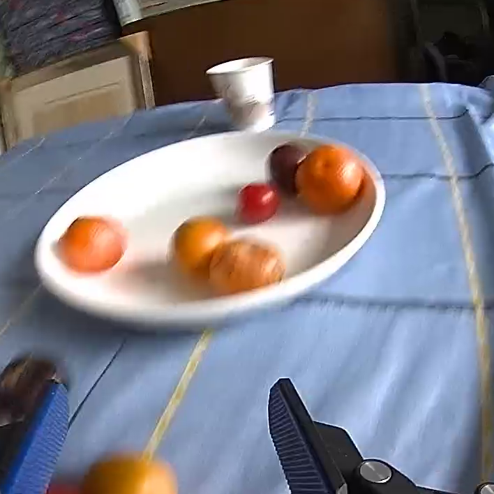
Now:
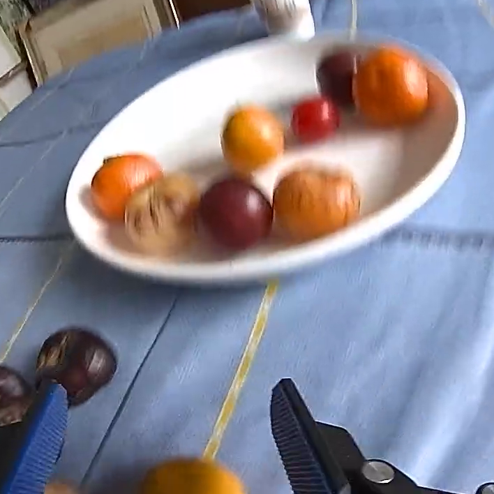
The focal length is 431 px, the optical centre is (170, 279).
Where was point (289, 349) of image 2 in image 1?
[218, 382]
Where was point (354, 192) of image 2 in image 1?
[280, 262]
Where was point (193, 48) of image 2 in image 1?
[161, 131]
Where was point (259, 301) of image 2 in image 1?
[195, 344]
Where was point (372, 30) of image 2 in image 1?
[324, 126]
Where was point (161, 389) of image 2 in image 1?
[107, 409]
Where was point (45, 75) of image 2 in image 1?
[18, 135]
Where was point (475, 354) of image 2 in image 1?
[374, 389]
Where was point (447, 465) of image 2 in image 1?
hidden
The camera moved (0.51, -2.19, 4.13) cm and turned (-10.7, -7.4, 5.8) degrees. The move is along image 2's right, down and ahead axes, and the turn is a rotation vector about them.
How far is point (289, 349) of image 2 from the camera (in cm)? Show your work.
Match in image 1: (218, 382)
Lens distortion: small
Corrected for the turn = (218, 382) rotated by (10.7, 7.4, -5.8) degrees = (280, 293)
Shift in y = 293 - 349 = -56 px
Pixels from centre = 293 - 279 = 14 px
Depth = (focal length · move down - pixels from centre · move ahead) / shift = (431 · (-2.19) - 14 · 4.13) / (-56) = (-943.89 - 57.82) / (-56) = -1001.71 / (-56) = 17.9 cm
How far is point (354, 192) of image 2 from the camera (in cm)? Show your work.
Match in image 1: (280, 262)
Lens distortion: too large to triangulate
Depth by eye ≈ 17.8 cm
